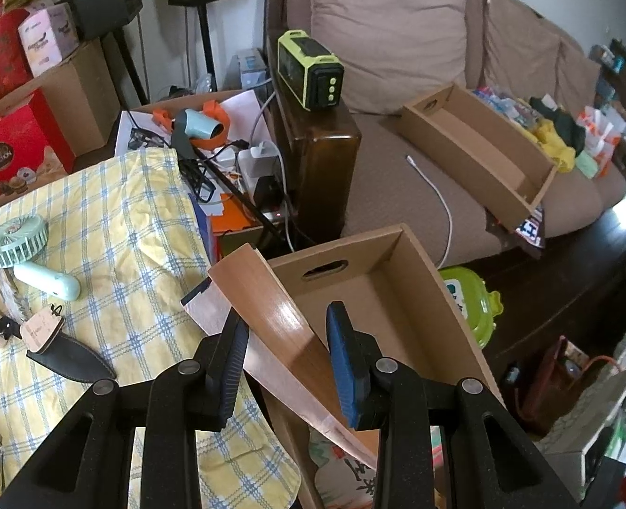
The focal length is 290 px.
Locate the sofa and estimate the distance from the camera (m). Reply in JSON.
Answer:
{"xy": [417, 193], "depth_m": 0.555}

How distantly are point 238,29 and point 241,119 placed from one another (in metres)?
0.471

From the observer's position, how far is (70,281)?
0.609ft

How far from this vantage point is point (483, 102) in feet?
1.947

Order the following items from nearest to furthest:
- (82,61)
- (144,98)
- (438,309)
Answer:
(438,309) → (82,61) → (144,98)

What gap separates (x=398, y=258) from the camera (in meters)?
0.413

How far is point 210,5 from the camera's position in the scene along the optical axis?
64.1cm

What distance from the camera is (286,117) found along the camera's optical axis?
0.408 meters

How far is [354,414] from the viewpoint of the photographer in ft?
0.232

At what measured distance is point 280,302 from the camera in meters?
0.113

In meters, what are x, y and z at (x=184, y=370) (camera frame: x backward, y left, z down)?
(-0.073, 0.036, 0.034)

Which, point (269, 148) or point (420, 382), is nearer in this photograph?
point (420, 382)

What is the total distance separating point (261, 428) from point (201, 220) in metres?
0.213

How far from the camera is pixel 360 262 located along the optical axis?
1.384ft

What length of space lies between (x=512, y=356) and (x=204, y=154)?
3.657 feet

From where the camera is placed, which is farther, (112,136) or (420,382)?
(112,136)

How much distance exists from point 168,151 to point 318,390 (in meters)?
0.316

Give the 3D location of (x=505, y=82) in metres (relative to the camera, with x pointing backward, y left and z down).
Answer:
(-0.754, -0.736, -0.611)
